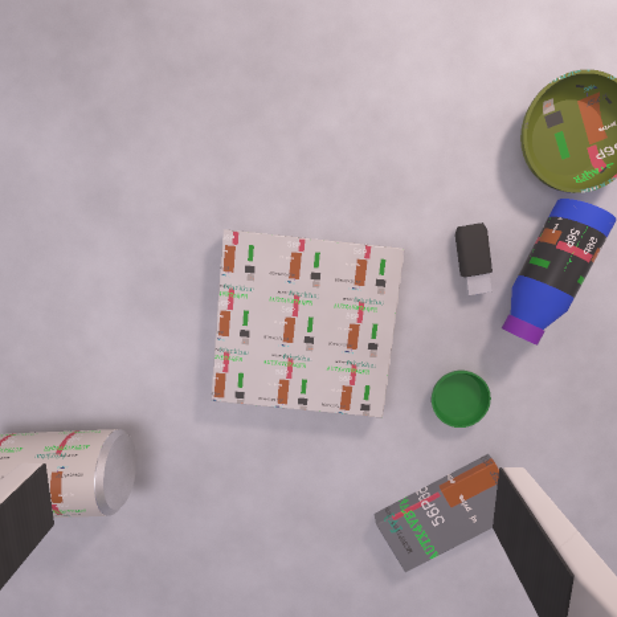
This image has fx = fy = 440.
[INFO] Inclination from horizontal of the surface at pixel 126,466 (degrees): 90
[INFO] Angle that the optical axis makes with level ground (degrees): 80
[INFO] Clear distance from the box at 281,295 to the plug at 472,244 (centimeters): 4.6
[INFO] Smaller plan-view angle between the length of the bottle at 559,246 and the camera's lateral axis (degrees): 66
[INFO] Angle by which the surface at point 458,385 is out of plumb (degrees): 90
